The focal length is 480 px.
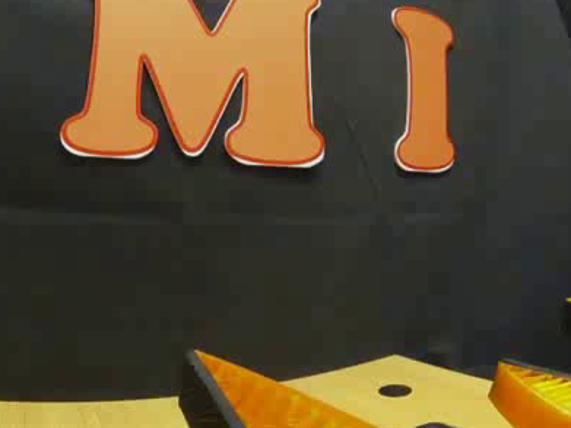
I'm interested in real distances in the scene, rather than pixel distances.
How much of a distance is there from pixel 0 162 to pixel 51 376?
0.305 m

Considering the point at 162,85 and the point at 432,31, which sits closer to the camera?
the point at 162,85

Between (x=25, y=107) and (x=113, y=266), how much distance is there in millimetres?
229

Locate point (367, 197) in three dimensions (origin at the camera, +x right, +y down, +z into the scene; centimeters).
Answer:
(11.9, -2.2, 66.7)

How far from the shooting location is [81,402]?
1.707 ft

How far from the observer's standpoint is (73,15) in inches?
17.52

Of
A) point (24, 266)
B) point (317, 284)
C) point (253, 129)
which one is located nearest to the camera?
point (24, 266)

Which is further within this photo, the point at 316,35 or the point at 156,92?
the point at 316,35

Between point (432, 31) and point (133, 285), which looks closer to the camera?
point (133, 285)

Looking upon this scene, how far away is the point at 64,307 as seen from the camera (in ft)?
1.588

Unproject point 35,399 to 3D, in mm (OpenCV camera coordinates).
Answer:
(-279, 279, 489)

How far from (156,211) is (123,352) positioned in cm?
20.4

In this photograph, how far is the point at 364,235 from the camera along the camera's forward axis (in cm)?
67.2

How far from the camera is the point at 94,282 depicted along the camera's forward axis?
1.626ft

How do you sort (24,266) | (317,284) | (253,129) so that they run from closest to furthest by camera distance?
(24,266)
(253,129)
(317,284)

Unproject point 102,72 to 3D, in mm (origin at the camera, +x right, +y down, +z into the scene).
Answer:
(-194, -178, 463)

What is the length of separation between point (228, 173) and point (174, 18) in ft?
0.718

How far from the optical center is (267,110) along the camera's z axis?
1.859 feet

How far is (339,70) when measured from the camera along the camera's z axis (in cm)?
63.1

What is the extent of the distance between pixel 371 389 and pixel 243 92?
1.675ft

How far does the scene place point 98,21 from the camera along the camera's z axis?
0.454m

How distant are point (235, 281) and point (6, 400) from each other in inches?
13.21

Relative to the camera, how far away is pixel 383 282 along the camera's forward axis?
0.707 m
